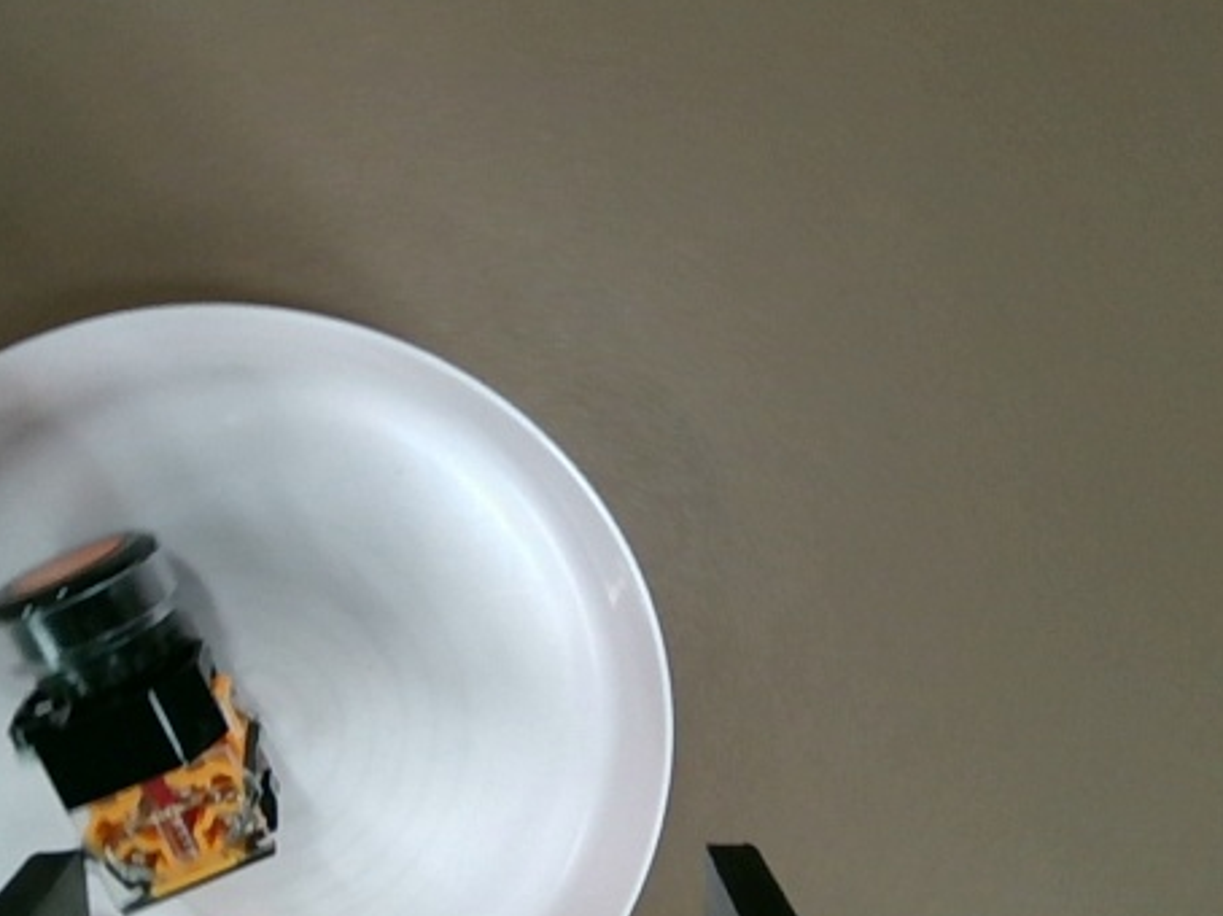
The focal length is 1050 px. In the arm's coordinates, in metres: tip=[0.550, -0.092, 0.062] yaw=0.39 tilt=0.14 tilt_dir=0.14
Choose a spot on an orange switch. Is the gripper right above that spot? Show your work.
Orange switch: at (125, 699)
Going straight down, the gripper lands at: (371, 714)
Error right in the picture ≈ -0.046 m
Error up in the picture ≈ 0.016 m
Picture right, in the arm's axes = (cos(yaw), sin(yaw)) = (cos(0.39), sin(0.39)) = (0.925, 0.380)
Picture up, in the arm's axes = (-sin(yaw), cos(yaw)) = (-0.380, 0.925)
Move = error right × picture right + error up × picture up = -0.046 × (0.925, 0.380) + 0.016 × (-0.380, 0.925) = (-0.049, -0.003) m
Goal = tip + move = (0.550, -0.092) + (-0.049, -0.003) = (0.501, -0.095) m
Length of the move = √((-0.049)² + (-0.003)²) = 0.049 m
Lined up (within 0.02 m)? 0.049 ≥ 0.02, so no
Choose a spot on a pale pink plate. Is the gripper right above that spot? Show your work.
Pale pink plate: at (408, 620)
Going straight down, the gripper lands at: (371, 714)
Error right in the picture ≈ 0.008 m
Error up in the picture ≈ 0.020 m
Picture right, in the arm's axes = (cos(yaw), sin(yaw)) = (cos(0.39), sin(0.39)) = (0.925, 0.380)
Picture up, in the arm's axes = (-sin(yaw), cos(yaw)) = (-0.380, 0.925)
Move = error right × picture right + error up × picture up = 0.008 × (0.925, 0.380) + 0.020 × (-0.380, 0.925) = (0.000, 0.022) m
Goal = tip + move = (0.550, -0.092) + (0.000, 0.022) = (0.550, -0.070) m
Length of the move = √(0.000² + 0.022²) = 0.022 m
Lined up (within 0.02 m)? 0.022 ≥ 0.02, so no
